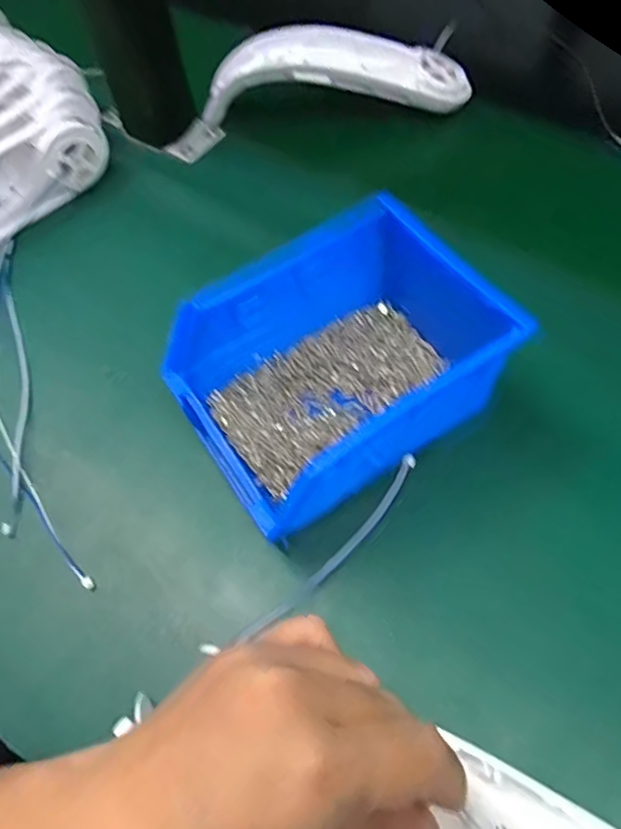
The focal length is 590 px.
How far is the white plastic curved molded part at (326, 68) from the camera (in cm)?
44.4
